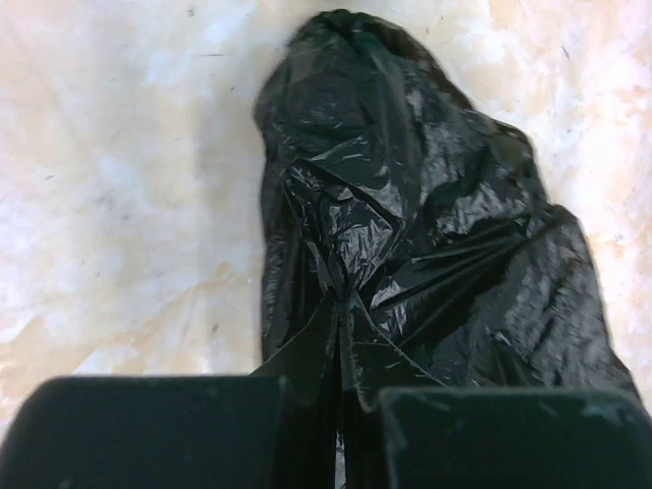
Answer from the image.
Q1. Seen from the camera, which is farther off, point x=96, y=322 or point x=358, y=112?
A1. point x=96, y=322

Q2. Is point x=334, y=109 less than 9 cm out from the lens?
A2. no

Q3. does the camera sit more than 30 cm from point x=28, y=320
A3. no

Q4. Less than 20 cm between the lens and point x=475, y=212?
A4. yes

Q5. Could you check if point x=642, y=261 is closer to the camera than 40 cm?
A5. yes

Q6. What's the depth of point x=110, y=187 in this frame? Answer in cm. Leave out the unit.
A6. 16.7

Q7. How far from point x=96, y=322 is point x=358, y=112? Answer in cm. Leave out the unit.
A7. 12.8

